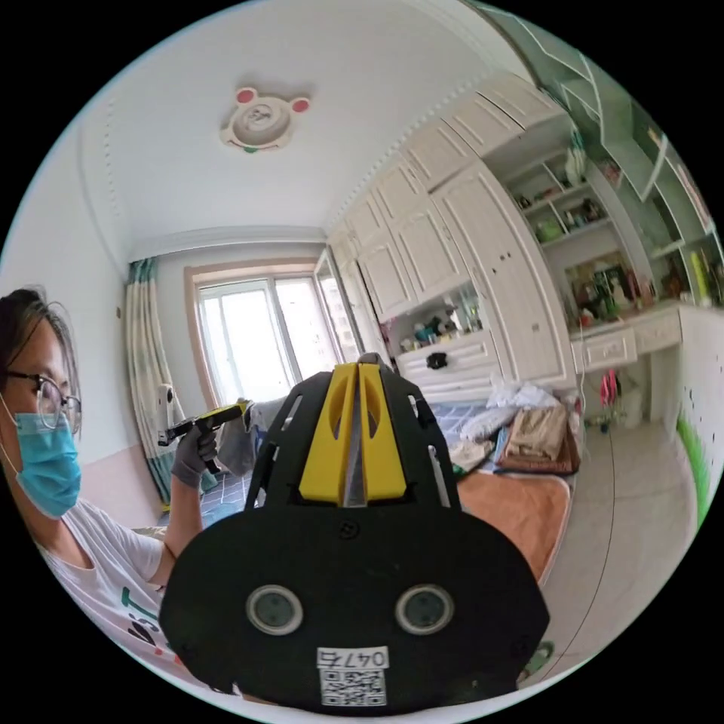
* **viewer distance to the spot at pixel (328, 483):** 0.06 m
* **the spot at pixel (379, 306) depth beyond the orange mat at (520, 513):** 1.72 m
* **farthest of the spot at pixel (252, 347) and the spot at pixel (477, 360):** The spot at pixel (252, 347)
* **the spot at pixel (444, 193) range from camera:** 1.38 m
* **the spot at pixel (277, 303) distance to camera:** 2.72 m
